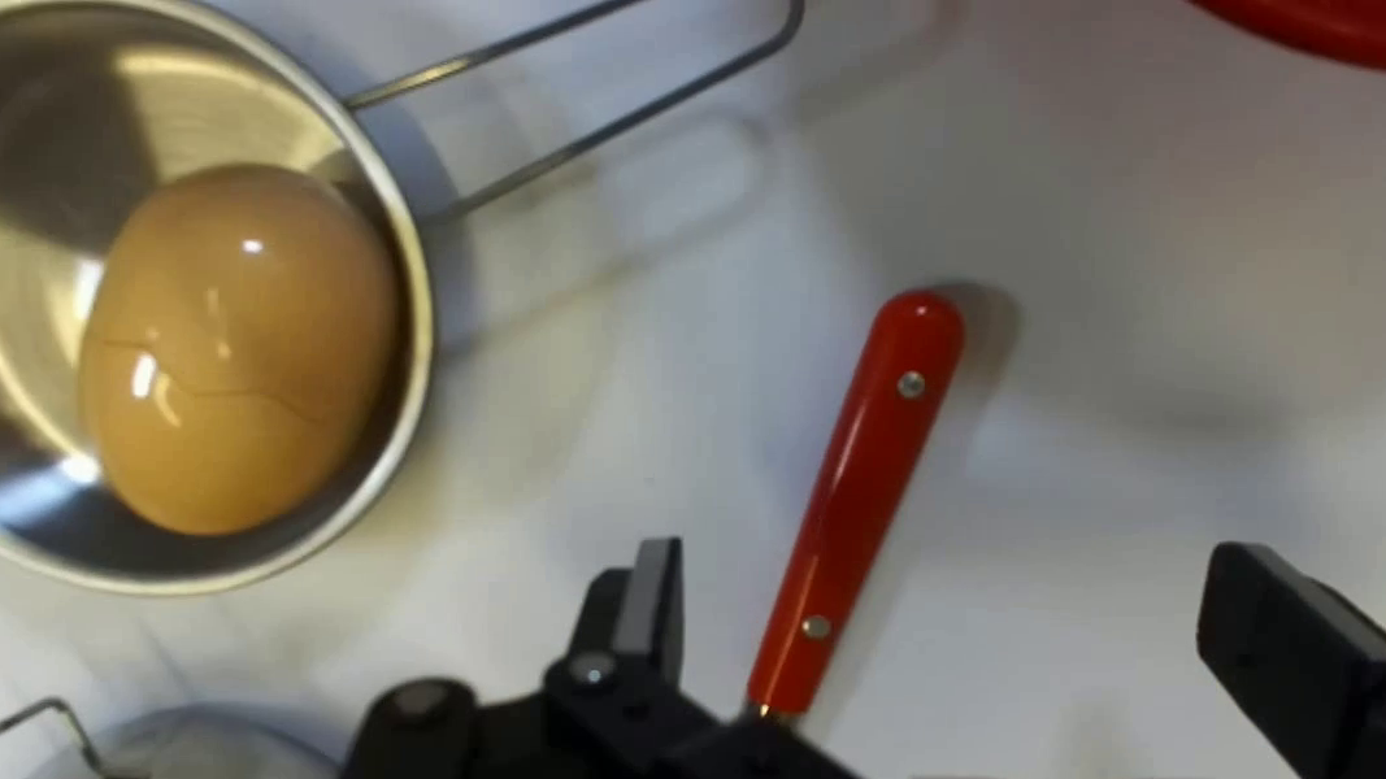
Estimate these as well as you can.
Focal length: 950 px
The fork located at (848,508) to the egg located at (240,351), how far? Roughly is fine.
11 centimeters
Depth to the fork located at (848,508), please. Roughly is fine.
19 centimeters
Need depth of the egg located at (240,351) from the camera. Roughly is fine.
15 centimeters
